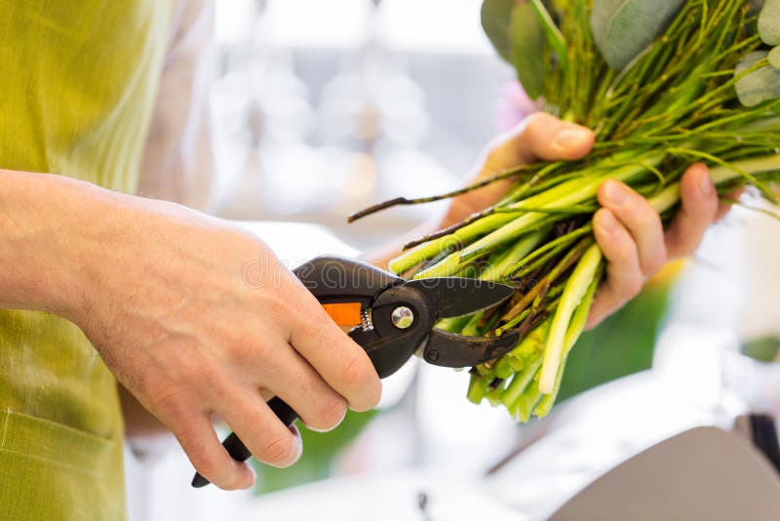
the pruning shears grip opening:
0.049 meters
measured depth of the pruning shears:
0.610 meters
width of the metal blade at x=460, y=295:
0.020 meters
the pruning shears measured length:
0.192 meters
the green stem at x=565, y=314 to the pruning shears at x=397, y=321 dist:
0.106 meters
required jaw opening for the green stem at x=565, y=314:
0.008 meters
